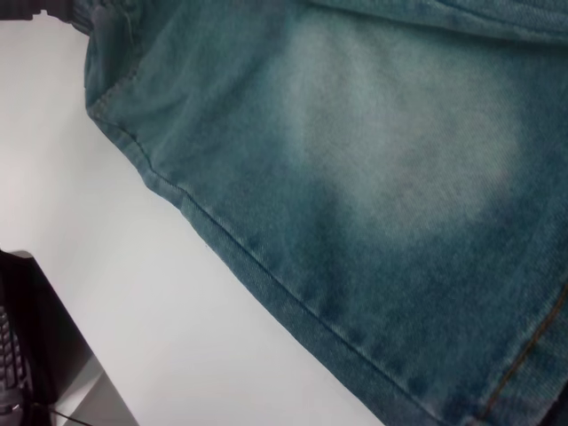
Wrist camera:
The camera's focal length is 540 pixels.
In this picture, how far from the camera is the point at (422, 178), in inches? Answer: 10.1 inches
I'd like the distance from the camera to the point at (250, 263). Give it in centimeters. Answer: 29.9 centimeters
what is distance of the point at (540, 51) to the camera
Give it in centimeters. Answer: 24.3 centimeters
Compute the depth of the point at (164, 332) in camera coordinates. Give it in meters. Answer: 0.326 meters
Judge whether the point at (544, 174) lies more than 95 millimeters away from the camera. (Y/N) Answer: Y
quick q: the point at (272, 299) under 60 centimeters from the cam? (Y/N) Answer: Y
